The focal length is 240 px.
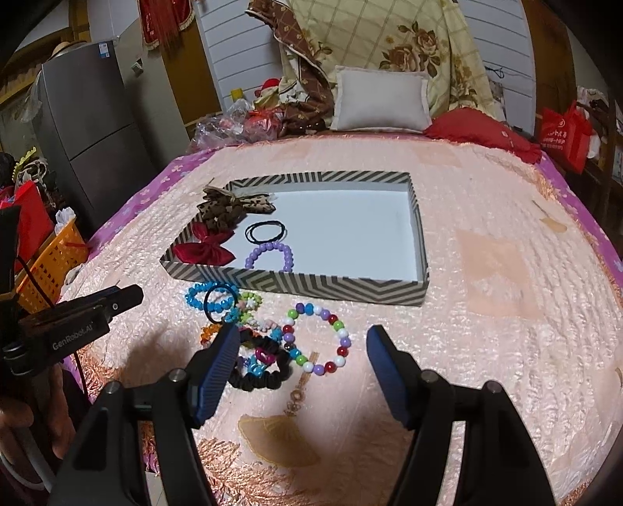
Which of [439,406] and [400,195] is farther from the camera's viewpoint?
[400,195]

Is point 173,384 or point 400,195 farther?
point 400,195

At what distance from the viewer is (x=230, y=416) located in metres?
0.169

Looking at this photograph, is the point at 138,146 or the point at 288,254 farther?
the point at 138,146

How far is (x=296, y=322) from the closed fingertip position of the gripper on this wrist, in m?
0.102

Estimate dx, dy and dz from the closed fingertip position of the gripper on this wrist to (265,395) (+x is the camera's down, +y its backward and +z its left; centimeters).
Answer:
(7.4, -5.1, 3.1)

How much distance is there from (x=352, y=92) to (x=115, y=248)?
3.346ft

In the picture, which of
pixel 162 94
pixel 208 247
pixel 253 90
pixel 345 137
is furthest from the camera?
pixel 162 94

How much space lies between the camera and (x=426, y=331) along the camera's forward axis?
7.52 inches

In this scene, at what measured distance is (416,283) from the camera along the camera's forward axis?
7.38 inches

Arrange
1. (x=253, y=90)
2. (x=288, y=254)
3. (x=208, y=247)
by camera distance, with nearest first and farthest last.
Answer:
1. (x=288, y=254)
2. (x=208, y=247)
3. (x=253, y=90)

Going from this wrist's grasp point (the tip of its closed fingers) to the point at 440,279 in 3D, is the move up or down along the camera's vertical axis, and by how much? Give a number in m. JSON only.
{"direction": "up", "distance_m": 0.022}

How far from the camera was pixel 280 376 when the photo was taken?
0.608 ft

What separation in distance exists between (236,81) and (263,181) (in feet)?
3.596

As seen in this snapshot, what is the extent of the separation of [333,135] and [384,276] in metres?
0.596

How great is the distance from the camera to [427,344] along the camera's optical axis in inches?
7.14

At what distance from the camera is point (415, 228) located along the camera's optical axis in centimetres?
26.5

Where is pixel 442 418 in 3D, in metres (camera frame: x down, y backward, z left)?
(0.045, -0.050, -0.042)

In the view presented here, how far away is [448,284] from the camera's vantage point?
219 millimetres

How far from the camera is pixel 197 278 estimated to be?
0.288 m

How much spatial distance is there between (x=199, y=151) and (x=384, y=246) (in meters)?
1.016

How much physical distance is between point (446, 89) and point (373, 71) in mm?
334

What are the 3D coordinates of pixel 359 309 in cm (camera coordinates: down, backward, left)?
(4.2, -22.4, -5.7)

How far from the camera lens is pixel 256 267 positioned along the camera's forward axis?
29.3 cm

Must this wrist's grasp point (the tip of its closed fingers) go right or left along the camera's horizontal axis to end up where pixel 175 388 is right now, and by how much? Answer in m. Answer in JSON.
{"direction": "left", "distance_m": 0.044}

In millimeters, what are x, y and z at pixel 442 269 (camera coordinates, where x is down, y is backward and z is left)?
(4, -235, -160)

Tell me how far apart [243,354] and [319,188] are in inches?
11.71
